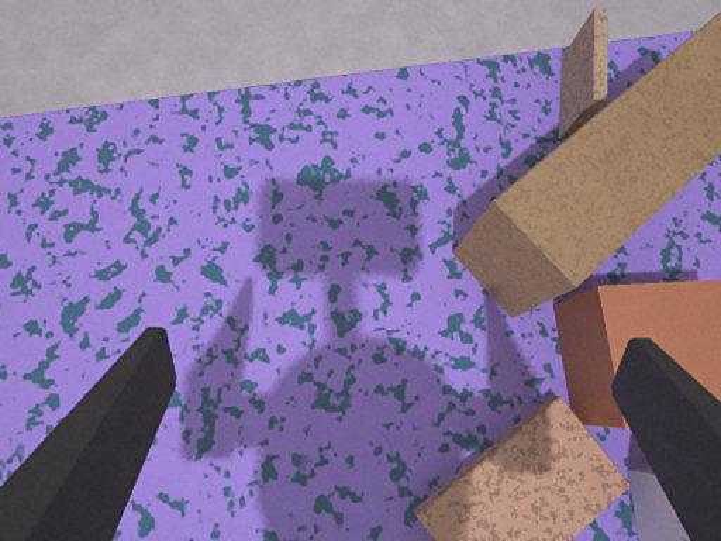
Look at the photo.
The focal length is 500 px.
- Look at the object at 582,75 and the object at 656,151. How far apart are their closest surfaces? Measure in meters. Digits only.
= 0.005
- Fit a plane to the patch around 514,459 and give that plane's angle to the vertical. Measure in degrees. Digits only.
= 90
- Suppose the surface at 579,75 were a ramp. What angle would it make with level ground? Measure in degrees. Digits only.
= 90
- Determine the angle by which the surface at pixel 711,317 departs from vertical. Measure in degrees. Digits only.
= 90
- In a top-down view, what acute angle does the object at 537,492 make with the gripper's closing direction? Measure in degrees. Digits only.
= 37
